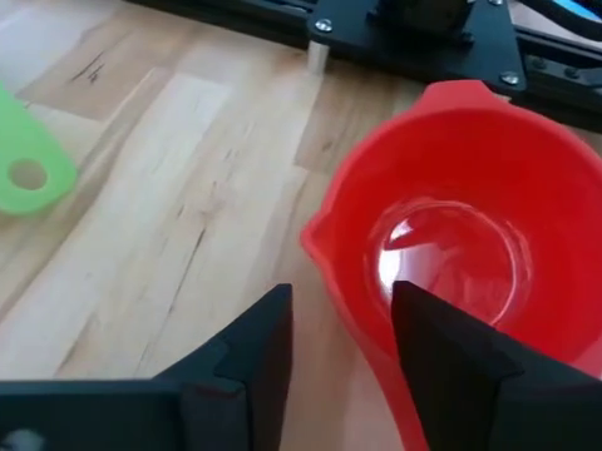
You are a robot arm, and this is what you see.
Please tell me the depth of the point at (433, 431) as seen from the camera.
Looks like 8 cm.
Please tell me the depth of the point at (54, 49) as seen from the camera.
Looks like 25 cm.
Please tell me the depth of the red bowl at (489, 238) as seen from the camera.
Looks like 13 cm.
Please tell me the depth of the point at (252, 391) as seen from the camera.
Looks like 6 cm.
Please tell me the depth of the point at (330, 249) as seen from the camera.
Looks like 11 cm.
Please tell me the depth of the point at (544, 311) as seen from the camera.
Looks like 12 cm.
